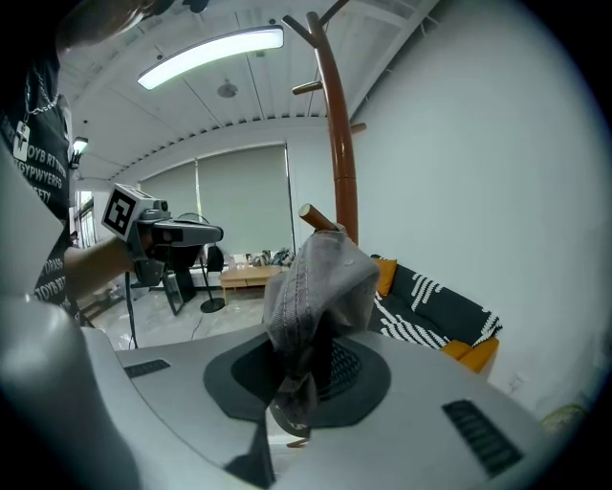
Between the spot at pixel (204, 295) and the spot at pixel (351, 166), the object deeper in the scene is the spot at pixel (204, 295).
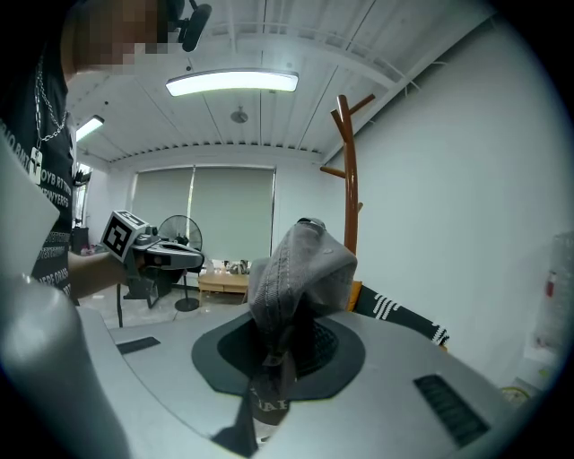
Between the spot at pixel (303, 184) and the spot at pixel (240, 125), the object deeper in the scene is the spot at pixel (303, 184).
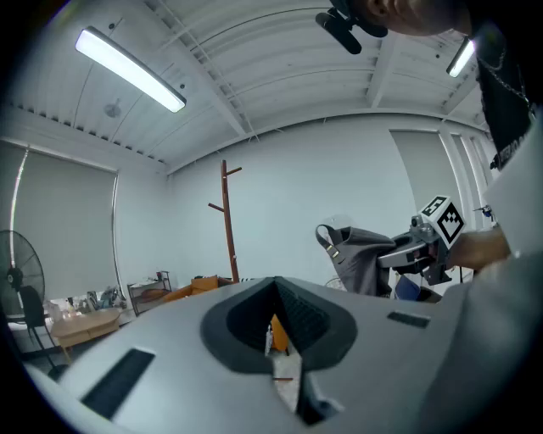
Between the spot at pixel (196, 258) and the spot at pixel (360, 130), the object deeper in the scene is the spot at pixel (196, 258).
